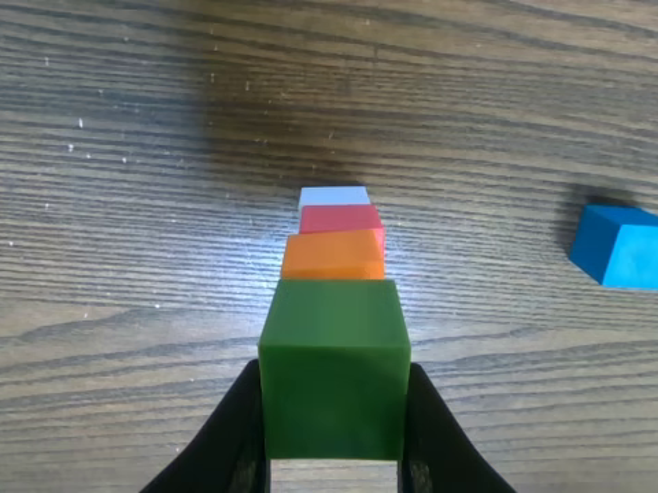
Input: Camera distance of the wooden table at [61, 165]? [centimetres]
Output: approx. 17.8 cm
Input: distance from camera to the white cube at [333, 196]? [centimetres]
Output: approx. 16.6 cm
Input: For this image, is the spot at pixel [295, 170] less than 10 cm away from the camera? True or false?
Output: false
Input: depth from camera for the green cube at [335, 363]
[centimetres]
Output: approx. 8.1 cm
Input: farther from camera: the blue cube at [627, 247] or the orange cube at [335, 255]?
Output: the blue cube
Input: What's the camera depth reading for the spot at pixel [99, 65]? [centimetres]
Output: approx. 16.6 cm
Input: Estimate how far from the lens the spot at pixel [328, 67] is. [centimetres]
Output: approx. 16.7 cm
